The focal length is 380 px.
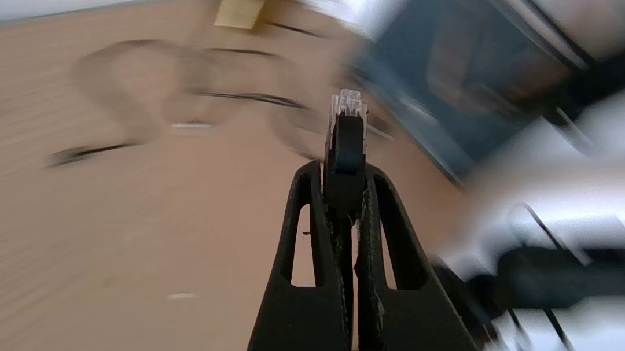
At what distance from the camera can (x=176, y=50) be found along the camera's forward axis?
630 millimetres

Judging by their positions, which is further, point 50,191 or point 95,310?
point 50,191

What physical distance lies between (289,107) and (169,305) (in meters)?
0.389

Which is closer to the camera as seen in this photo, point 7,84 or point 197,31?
point 7,84

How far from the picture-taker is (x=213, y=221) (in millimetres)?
473

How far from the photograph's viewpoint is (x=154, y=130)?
51.8cm

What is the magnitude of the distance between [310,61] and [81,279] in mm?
574

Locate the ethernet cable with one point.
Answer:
[345,146]

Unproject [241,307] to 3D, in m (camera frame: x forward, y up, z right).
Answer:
(0.422, -0.151, -0.080)

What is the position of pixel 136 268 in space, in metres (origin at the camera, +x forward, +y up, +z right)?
(0.401, -0.100, -0.189)

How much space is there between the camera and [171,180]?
48.3 cm

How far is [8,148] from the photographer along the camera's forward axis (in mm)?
420

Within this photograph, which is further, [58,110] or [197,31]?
[197,31]

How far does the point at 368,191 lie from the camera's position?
116 mm

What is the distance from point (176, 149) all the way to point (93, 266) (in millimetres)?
189

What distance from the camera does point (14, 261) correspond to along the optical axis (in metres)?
0.357

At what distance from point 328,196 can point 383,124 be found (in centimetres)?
62.0

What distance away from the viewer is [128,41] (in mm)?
591
